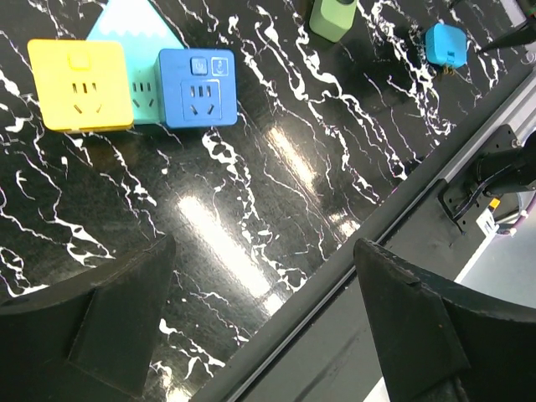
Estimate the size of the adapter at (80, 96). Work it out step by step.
Physical span ≈ 6.2 cm
Opposite edges: (77, 40), (83, 131)
Span in the image = √((83 - 77)² + (131 - 40)²) = 91 px
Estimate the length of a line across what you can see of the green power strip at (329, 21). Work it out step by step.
Physical span ≈ 5.2 cm
Opposite edges: (310, 21), (353, 21)
Span in the image = 353 - 310 = 43 px
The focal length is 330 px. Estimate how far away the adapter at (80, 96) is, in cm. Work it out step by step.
Distance from the camera = focal length · physical span / span in the image = 330 · 6.2 / 91 = 22.5 cm
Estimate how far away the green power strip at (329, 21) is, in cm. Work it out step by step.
Distance from the camera = focal length · physical span / span in the image = 330 · 5.2 / 43 = 39.9 cm
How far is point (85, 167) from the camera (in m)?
0.308
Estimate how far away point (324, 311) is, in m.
0.388
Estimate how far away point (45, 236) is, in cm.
29.2
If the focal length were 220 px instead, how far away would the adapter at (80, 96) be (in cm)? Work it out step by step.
Distance from the camera = focal length · physical span / span in the image = 220 · 6.2 / 91 = 15.0 cm
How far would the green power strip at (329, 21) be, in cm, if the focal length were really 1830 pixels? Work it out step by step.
Distance from the camera = focal length · physical span / span in the image = 1830 · 5.2 / 43 = 221.3 cm
